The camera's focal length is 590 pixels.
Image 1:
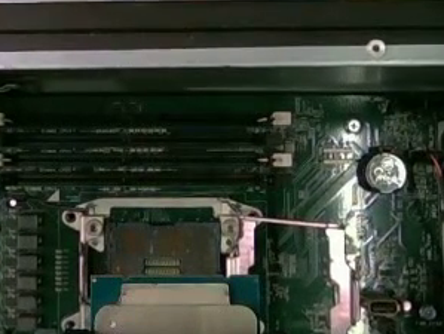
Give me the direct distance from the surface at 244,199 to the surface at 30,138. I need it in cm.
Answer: approximately 11.5 centimeters
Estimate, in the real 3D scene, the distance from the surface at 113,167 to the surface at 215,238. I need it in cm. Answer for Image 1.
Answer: approximately 6.4 centimeters
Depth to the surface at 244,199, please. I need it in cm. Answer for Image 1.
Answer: approximately 31.1 centimeters
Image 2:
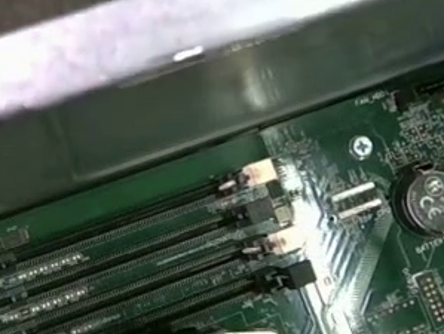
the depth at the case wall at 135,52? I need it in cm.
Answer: approximately 3.7 centimeters
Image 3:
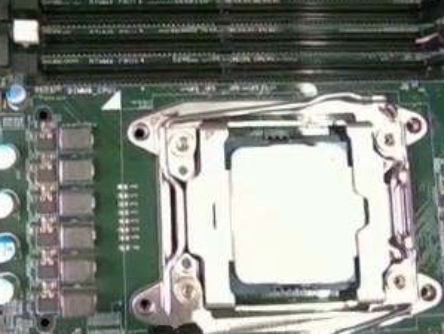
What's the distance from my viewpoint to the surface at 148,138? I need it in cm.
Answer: approximately 19.3 centimeters
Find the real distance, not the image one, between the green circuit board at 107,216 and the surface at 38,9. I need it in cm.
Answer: approximately 6.9 centimeters
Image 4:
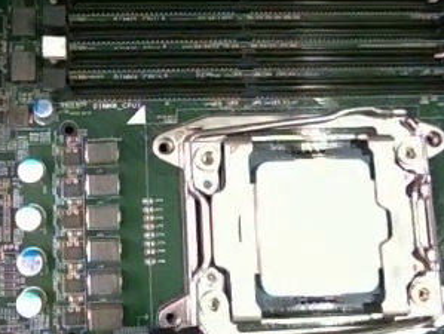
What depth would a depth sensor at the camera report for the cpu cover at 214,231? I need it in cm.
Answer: approximately 19.3 centimeters
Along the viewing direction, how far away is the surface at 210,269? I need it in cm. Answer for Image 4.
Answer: approximately 19.3 centimeters
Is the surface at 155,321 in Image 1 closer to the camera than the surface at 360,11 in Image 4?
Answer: yes
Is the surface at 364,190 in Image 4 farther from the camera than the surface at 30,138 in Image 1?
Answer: no
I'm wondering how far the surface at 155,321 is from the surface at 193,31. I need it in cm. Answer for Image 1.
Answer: approximately 7.7 centimeters
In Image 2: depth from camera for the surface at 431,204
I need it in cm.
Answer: approximately 19.7 centimeters
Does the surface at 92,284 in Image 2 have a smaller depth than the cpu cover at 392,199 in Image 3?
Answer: yes
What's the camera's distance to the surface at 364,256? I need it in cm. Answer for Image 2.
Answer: approximately 19.7 centimeters
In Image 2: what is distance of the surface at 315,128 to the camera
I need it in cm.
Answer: approximately 19.9 centimeters
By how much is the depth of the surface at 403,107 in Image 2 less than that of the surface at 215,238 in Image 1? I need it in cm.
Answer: 10.1 centimeters
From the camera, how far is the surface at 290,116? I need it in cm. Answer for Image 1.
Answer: approximately 29.6 centimeters
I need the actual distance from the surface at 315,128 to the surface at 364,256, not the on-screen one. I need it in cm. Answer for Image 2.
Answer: approximately 4.3 centimeters
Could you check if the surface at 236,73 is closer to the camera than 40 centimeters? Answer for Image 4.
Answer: yes
